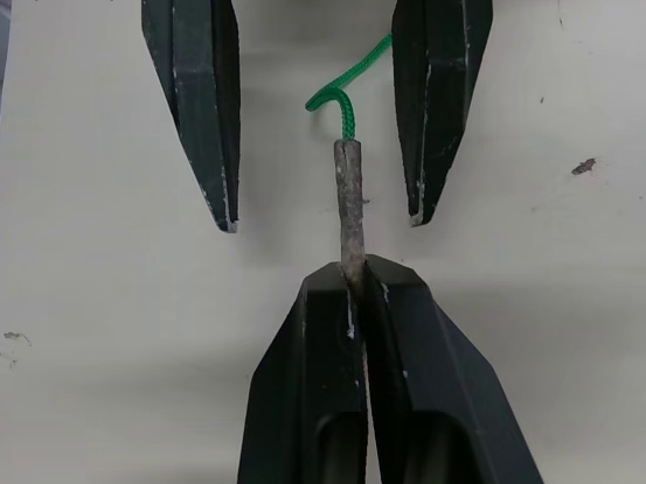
Prompt: What's nearer the camera in this picture, pixel x=231, y=161 or pixel x=558, y=132?
Response: Pixel x=231, y=161.

Prompt: Not the pixel distance, the real one: how far is pixel x=303, y=37 from pixel x=401, y=98?
Response: 4.8 cm.

Prompt: Which one is farther, camera-wise: pixel x=303, y=37 or pixel x=401, y=98?
Response: Pixel x=303, y=37.

Prompt: Range to pixel x=23, y=109?
Response: 13.2 cm.

Prompt: What depth does the camera see pixel x=488, y=288 at?
Response: 11.5 cm.

Prompt: What's the as-the-crow-flies distance from pixel x=271, y=183 to pixel x=231, y=161?
Response: 3.3 cm.

